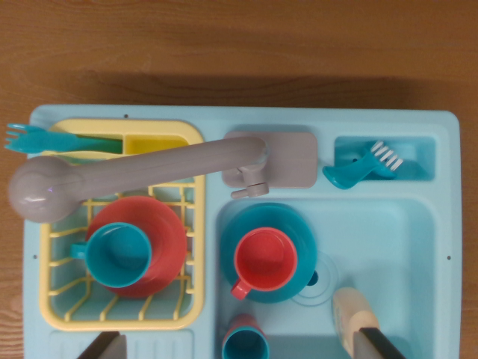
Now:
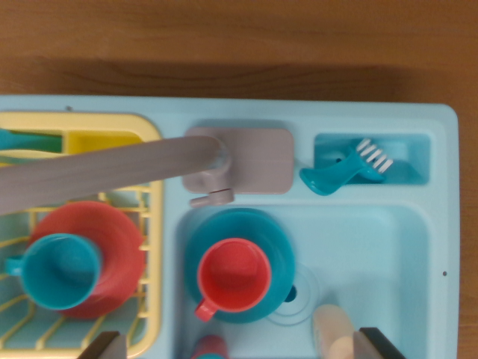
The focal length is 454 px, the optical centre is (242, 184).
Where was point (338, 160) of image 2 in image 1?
[355, 160]
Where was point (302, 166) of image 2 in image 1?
[325, 164]
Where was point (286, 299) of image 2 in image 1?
[308, 283]
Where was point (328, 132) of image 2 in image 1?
[347, 135]
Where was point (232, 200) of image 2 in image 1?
[267, 192]
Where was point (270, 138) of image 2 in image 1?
[298, 141]
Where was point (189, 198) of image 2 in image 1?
[230, 191]
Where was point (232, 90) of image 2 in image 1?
[259, 99]
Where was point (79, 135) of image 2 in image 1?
[133, 139]
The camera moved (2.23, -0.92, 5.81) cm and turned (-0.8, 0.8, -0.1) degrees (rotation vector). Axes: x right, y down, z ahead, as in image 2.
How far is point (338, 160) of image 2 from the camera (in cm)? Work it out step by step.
In image 1: (355, 160)
Lens distortion: small
Without the rotation = (355, 160) rotated by (0.8, -0.8, 0.1) degrees = (348, 154)
Disparity in x = 348 - 338 = 10 px
Pixels from centre = 348 - 242 = 106 px
Depth = (focal length · move right - pixels from centre · move ahead) / disparity = (454 · 2.23 - 106 · 5.81) / 10 = (1012.42 - 615.86) / 10 = 396.56 / 10 = 39.7 cm
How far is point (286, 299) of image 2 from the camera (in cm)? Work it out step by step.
In image 1: (308, 283)
Lens distortion: small
Without the rotation = (308, 283) rotated by (0.8, -0.8, 0.1) degrees = (301, 276)
Disparity in y = 276 - 299 = -23 px
Pixels from centre = 276 - 184 = 92 px
Depth = (focal length · move down - pixels from centre · move ahead) / disparity = (454 · (-0.92) - 92 · 5.81) / (-23) = (-417.68 - 534.52) / (-23) = -952.2 / (-23) = 41.4 cm
